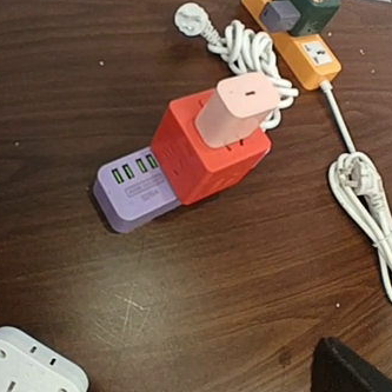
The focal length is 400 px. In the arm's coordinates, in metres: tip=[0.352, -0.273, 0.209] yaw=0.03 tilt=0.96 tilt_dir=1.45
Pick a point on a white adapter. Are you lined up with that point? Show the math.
White adapter: pixel (32, 380)
Going straight down, the gripper lands at: (90, 362)
Offset right in the picture ≈ -0.037 m
Offset up in the picture ≈ -0.014 m
Picture right, in the arm's axes = (cos(yaw), sin(yaw)) = (cos(0.03), sin(0.03)) = (1.000, 0.030)
Picture up, in the arm's axes = (-sin(yaw), cos(yaw)) = (-0.030, 1.000)
Move = offset right * picture right + offset up * picture up = -0.037 * (1.000, 0.030) + (-0.014) * (-0.030, 1.000) = (-0.037, -0.015) m
Goal = tip + move = (0.352, -0.273) + (-0.037, -0.015) = (0.315, -0.288) m
Distance to move = sqrt((-0.037)^2 + (-0.015)^2) = 0.040 m
Lined up (within 0.02 m)? 0.040 >= 0.02, so no
